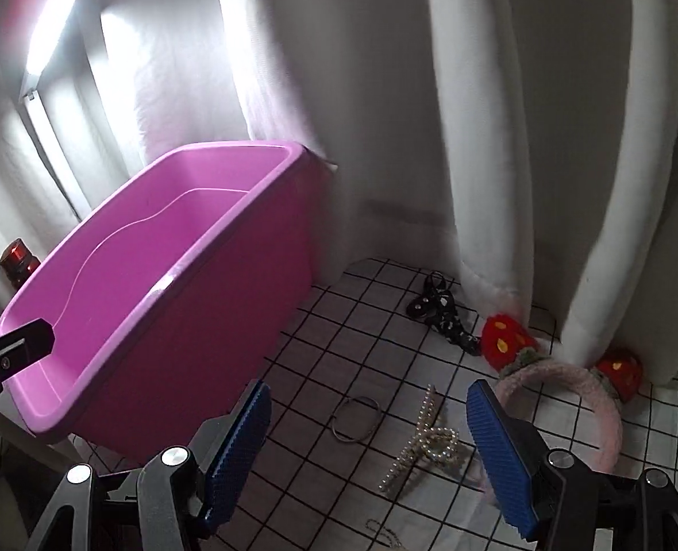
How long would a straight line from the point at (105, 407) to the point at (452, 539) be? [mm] ~290 mm
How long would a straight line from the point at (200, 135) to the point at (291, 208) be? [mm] ~224 mm
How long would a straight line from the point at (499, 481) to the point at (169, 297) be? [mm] ~221 mm
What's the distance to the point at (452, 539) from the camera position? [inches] ~8.7 in
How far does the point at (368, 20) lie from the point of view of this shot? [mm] ~267 mm
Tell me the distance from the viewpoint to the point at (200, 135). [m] ~0.456 m
